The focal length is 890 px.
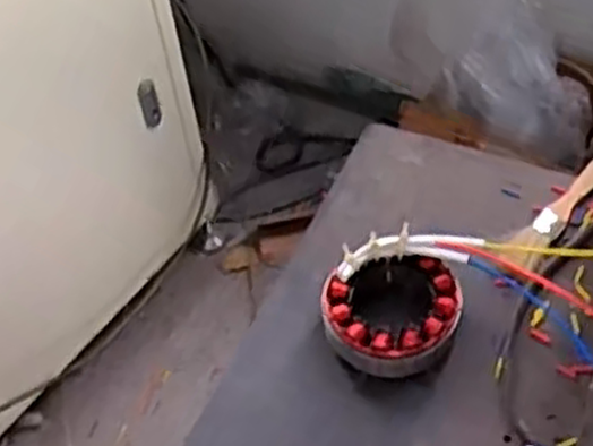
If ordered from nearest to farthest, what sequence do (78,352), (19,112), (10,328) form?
1. (19,112)
2. (10,328)
3. (78,352)

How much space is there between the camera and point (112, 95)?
4.204 feet

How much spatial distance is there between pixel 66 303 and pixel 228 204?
1.422 ft

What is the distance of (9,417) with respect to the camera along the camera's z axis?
1.34 metres

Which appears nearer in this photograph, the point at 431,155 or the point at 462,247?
the point at 462,247

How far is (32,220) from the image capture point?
1.28 m

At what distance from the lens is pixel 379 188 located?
671 mm

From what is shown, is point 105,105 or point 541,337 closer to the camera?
point 541,337

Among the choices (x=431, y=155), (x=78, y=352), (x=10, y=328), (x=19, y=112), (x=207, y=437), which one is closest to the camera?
(x=207, y=437)

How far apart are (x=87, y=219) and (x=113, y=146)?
0.11 m

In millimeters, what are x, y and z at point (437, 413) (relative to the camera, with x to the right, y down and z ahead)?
(88, 118, 555)

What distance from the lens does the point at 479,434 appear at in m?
0.54

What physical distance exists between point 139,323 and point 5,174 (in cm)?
42.0

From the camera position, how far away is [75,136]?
49.89 inches

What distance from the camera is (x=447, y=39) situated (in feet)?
4.50

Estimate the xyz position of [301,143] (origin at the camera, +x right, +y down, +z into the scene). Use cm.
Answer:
(1.2, -16.2, 182.6)

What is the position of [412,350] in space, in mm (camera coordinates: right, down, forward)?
(71, 78, 547)

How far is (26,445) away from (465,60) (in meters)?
0.90

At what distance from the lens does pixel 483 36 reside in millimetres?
1348

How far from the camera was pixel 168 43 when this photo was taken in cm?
131.0

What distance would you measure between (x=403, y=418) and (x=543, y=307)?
0.12m

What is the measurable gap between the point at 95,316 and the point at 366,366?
3.121ft

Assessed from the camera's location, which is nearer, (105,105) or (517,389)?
(517,389)
